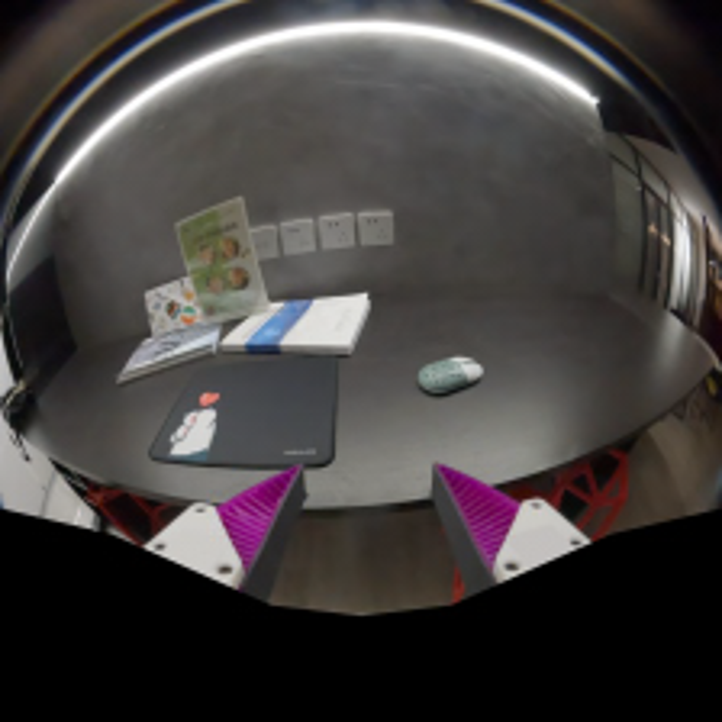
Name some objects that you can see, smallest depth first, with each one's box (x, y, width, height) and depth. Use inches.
black mouse pad: [148, 358, 190, 109]; 15.6 in
green computer mouse: [419, 358, 64, 38]; 16.0 in
white book: [116, 326, 106, 58]; 23.0 in
white book: [222, 293, 149, 62]; 23.2 in
magazine: [177, 197, 91, 125]; 24.6 in
white wall socket: [319, 213, 36, 35]; 26.5 in
white wall socket: [358, 210, 35, 35]; 26.5 in
white wall socket: [251, 226, 29, 35]; 26.6 in
white wall socket: [280, 219, 36, 36]; 26.6 in
magazine: [145, 277, 61, 58]; 27.6 in

